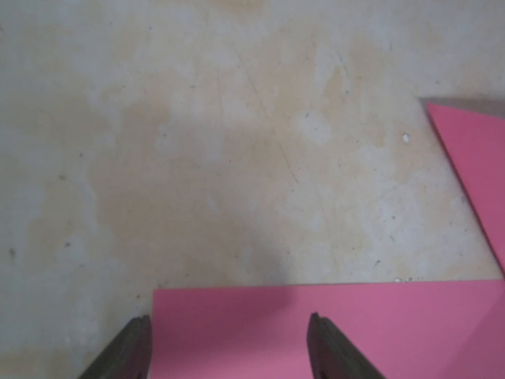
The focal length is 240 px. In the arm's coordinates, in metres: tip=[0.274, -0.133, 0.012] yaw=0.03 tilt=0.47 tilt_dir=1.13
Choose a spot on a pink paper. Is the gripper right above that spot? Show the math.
Pink paper: pixel (441, 336)
Spot straight below the gripper: (219, 317)
Error right in the picture ≈ 0.110 m
Error up in the picture ≈ -0.021 m
Picture right, in the arm's axes = (cos(yaw), sin(yaw)) = (cos(0.03), sin(0.03)) = (1.000, 0.030)
Picture up, in the arm's axes = (-sin(yaw), cos(yaw)) = (-0.030, 1.000)
Move = error right · picture right + error up · picture up = 0.110 · (1.000, 0.030) + (-0.021) · (-0.030, 1.000) = (0.111, -0.018) m
Goal = tip + move = (0.274, -0.133) + (0.111, -0.018) = (0.385, -0.151) m
Length of the move = √(0.111² + (-0.018)²) = 0.112 m
Lined up (within 0.02 m)? 0.112 ≥ 0.02, so no
